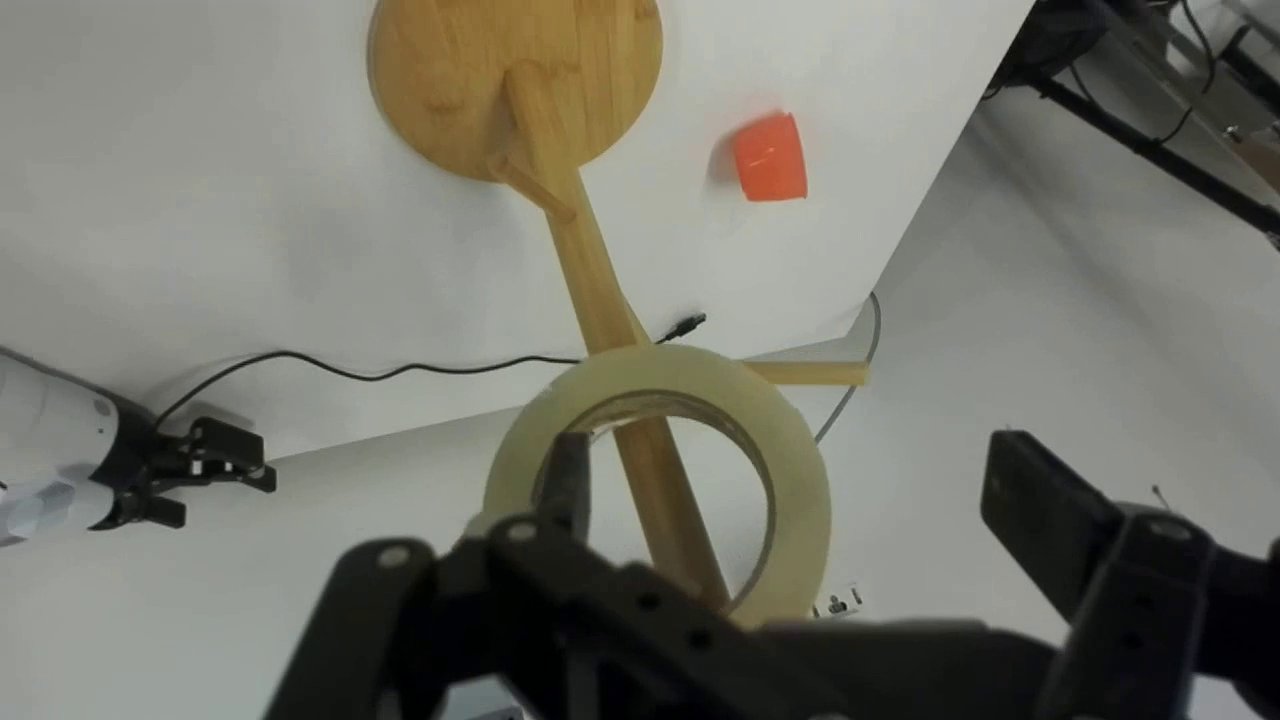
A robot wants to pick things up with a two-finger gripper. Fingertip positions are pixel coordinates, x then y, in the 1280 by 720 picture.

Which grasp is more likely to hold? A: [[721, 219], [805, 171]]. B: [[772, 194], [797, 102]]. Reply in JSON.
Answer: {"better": "B", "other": "slips"}

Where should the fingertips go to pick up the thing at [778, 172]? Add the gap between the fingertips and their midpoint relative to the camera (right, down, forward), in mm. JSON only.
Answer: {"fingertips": [[722, 182], [811, 128]], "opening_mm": 70, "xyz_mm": [87, -144, 512]}

